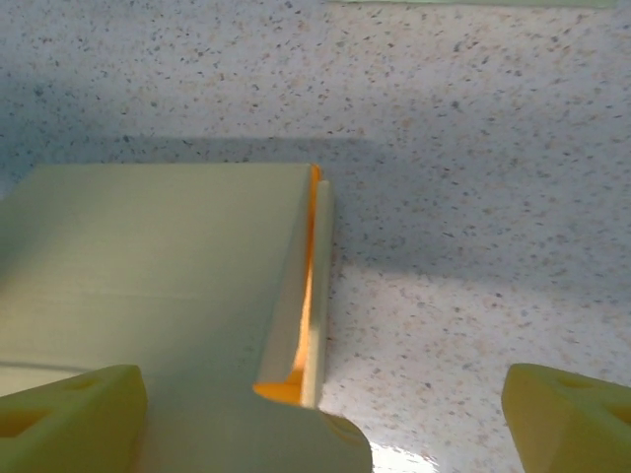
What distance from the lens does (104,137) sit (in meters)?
0.23

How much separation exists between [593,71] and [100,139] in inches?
10.82

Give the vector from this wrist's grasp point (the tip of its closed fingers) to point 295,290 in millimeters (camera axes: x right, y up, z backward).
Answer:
(-10, 15, -56)

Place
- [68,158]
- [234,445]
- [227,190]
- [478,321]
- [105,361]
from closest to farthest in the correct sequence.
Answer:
[234,445], [105,361], [227,190], [478,321], [68,158]

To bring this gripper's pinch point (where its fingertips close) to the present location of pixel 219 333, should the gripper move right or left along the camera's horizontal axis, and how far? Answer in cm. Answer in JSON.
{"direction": "left", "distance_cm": 3.1}

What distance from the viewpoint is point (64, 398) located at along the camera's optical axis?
0.07 m

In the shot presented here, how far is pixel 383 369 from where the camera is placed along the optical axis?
0.643 ft

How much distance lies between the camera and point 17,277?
14.3 centimetres

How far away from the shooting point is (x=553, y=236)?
18.8 centimetres

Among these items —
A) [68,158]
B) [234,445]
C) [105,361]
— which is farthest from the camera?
[68,158]

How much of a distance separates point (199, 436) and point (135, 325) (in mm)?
49

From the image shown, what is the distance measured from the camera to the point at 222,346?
0.11 m

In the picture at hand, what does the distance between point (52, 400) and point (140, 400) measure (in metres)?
0.02

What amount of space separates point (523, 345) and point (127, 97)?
0.853ft

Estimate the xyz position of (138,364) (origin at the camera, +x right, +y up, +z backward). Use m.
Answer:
(-0.052, -0.036, -0.112)

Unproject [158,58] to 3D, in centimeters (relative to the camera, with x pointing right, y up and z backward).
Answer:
(-9.6, 11.0, -23.2)

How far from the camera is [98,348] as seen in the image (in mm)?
117

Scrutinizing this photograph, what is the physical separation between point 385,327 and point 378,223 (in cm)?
5.4

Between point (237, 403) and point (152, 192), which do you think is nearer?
point (237, 403)

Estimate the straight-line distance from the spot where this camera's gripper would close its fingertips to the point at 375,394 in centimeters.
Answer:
11.5

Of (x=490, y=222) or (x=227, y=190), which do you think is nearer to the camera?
(x=227, y=190)

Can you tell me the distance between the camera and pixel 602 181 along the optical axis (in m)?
0.19

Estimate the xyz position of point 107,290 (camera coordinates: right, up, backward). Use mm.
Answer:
(-73, -17, -135)

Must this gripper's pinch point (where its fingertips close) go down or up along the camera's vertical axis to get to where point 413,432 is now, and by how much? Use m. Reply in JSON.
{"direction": "down", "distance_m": 0.061}

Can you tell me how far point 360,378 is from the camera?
0.20 m

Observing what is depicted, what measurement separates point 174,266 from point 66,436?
0.08 m

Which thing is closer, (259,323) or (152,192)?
(259,323)
